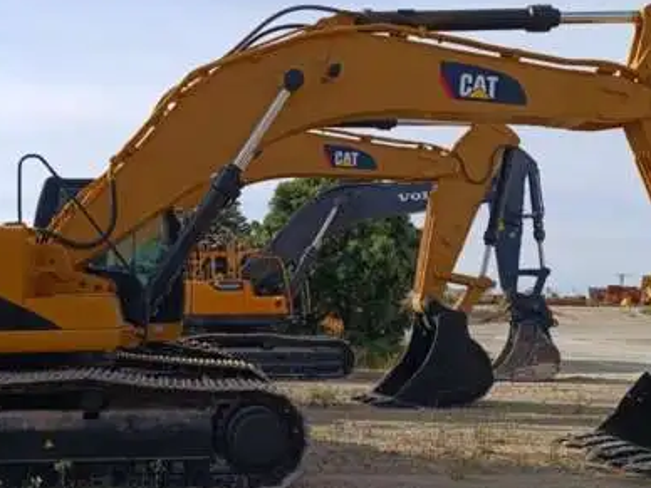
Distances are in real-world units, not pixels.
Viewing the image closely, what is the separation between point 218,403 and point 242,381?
29cm

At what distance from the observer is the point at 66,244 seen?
999cm

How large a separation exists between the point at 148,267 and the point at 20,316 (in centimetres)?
142

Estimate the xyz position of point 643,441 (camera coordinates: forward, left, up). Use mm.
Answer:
(11805, -2920, -1826)

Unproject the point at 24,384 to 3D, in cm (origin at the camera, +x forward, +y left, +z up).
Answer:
(913, 223, -105)

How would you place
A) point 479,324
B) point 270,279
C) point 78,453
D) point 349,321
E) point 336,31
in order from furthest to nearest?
point 479,324 > point 349,321 > point 270,279 > point 336,31 > point 78,453

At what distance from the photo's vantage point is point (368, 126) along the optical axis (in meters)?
11.5

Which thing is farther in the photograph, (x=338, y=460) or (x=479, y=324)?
(x=479, y=324)

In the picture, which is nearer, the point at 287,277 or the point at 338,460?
the point at 338,460

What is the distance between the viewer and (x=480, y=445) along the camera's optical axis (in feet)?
40.6

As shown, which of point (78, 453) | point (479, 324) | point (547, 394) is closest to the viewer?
point (78, 453)

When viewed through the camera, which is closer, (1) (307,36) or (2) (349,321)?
(1) (307,36)

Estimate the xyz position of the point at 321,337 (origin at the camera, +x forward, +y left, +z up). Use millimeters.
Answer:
(22783, 83, -1709)

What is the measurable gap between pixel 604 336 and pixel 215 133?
37.6 metres

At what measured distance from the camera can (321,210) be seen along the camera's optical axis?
23256mm

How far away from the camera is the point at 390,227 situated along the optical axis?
29.6 m

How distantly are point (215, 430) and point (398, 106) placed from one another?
3395mm

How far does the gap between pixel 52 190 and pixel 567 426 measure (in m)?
6.90

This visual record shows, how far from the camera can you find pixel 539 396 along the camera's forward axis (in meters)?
18.7

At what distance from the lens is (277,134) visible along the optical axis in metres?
10.6

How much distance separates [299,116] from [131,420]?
10.2 feet

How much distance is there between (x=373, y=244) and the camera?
1146 inches

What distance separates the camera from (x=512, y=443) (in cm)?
1267
